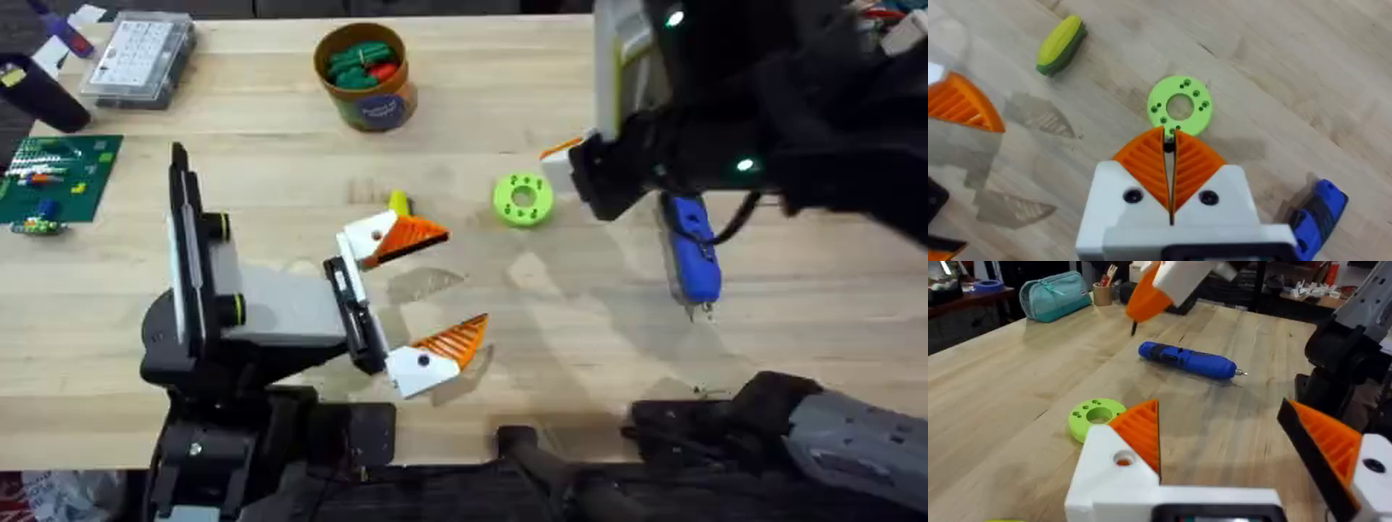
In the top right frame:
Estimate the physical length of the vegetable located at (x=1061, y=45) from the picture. 3.4 inches
